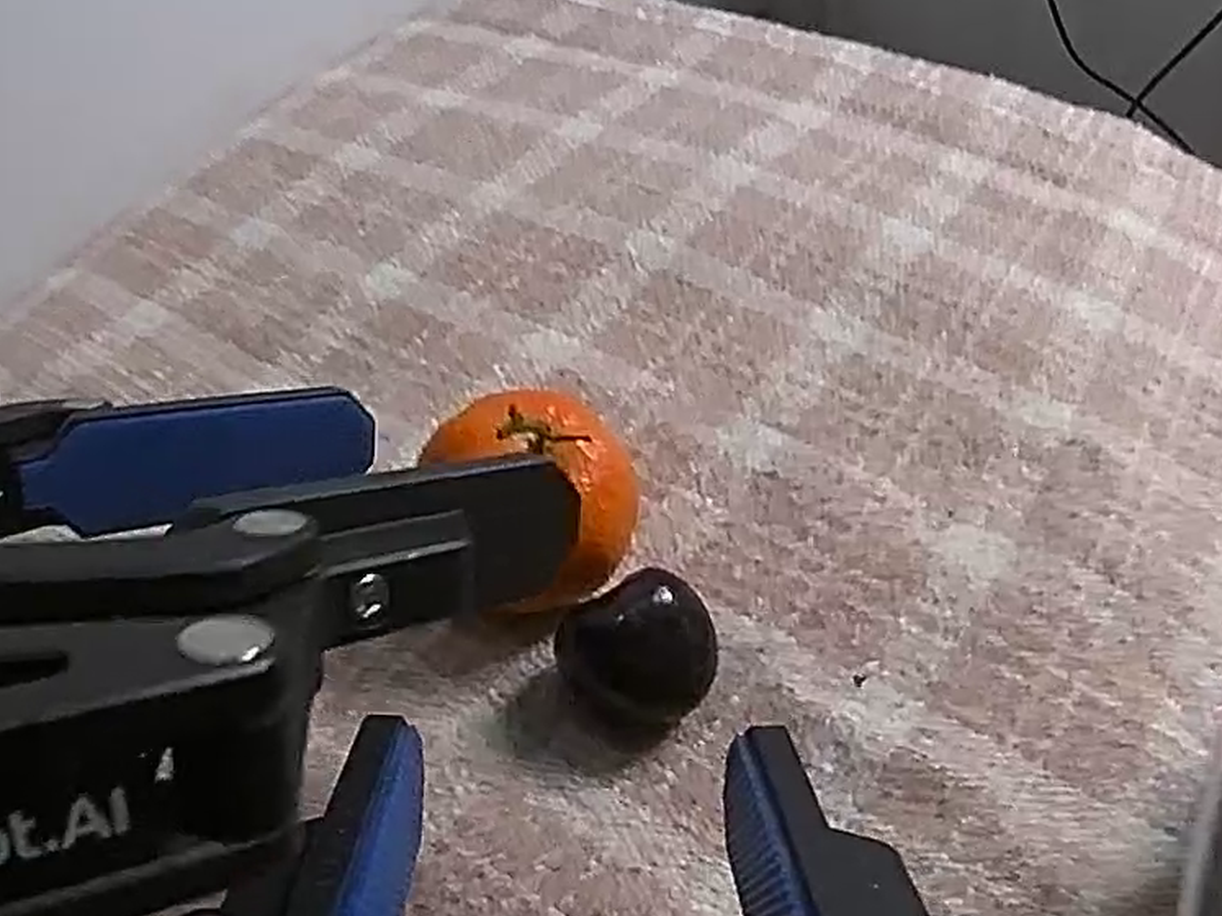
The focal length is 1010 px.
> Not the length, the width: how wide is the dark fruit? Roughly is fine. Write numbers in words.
one inch
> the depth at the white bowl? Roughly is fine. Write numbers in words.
four inches
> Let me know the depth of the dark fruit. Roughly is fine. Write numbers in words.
six inches
